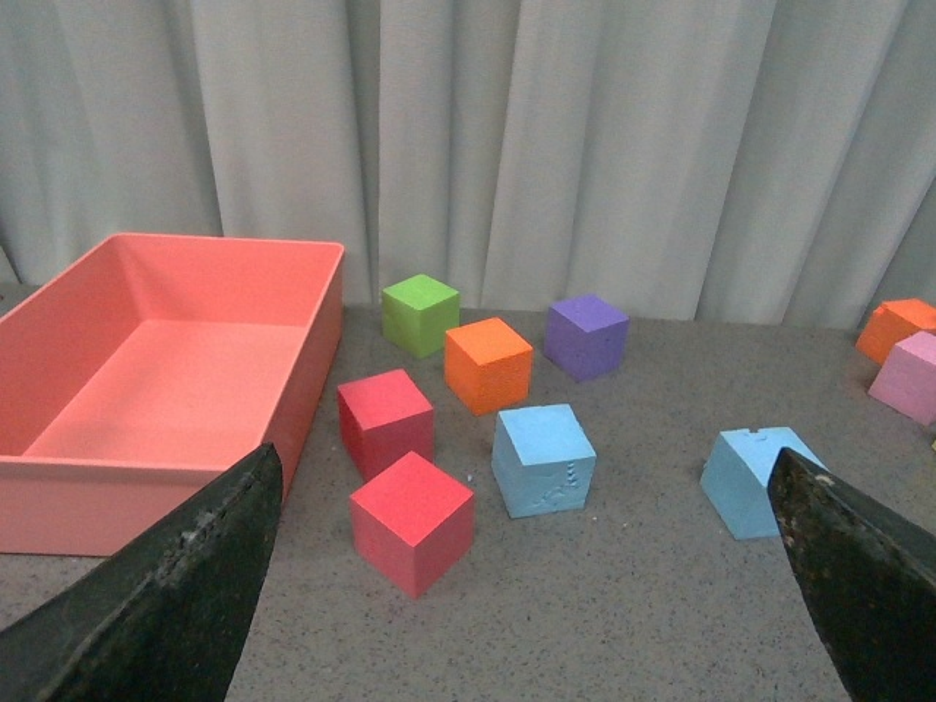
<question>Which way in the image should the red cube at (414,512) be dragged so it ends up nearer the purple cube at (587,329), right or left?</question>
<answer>right</answer>
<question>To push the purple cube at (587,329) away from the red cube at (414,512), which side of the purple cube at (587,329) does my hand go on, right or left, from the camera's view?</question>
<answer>left</answer>
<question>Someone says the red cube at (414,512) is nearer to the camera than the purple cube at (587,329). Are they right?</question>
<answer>yes</answer>
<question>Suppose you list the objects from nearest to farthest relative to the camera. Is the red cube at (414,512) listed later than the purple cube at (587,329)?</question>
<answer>no</answer>
